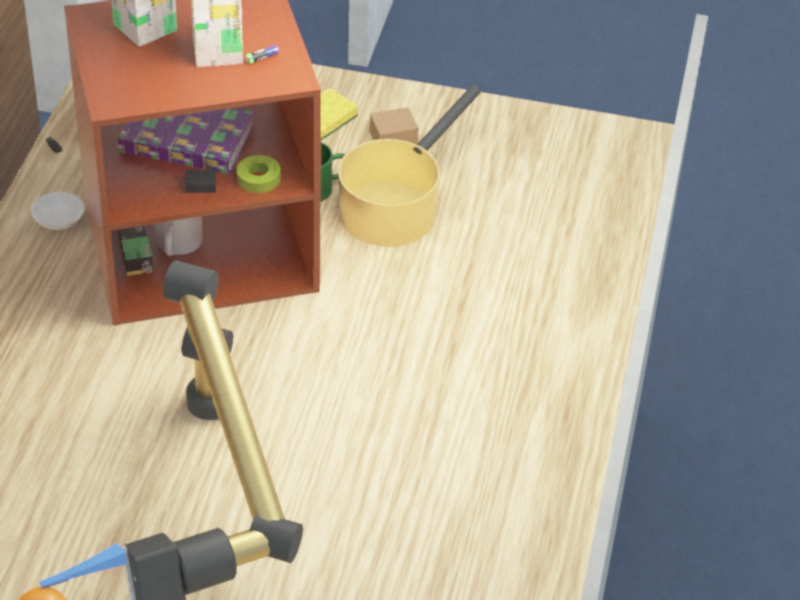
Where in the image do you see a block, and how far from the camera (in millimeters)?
(200, 181), 2964 millimeters

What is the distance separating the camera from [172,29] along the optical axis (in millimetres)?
2924

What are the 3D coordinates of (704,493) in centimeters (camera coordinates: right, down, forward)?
(61.2, 38.9, 385.7)

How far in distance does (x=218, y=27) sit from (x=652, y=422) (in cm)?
155.3

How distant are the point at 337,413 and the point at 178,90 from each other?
548mm

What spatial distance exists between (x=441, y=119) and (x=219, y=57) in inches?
21.71

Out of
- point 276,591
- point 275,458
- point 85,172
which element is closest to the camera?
point 276,591

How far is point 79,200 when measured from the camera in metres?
3.24

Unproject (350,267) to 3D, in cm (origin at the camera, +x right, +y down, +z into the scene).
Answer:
(-8.2, -5.4, 318.0)

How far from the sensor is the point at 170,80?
112.00 inches

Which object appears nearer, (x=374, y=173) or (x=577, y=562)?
(x=577, y=562)

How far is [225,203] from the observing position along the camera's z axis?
116.56 inches

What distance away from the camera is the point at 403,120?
11.117 ft

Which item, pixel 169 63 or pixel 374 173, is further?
pixel 374 173

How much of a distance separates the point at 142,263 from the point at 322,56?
181.4 cm

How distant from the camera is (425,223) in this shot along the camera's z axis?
321.9 cm

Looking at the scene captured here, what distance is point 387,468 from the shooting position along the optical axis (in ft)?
9.42

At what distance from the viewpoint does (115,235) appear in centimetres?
320.1
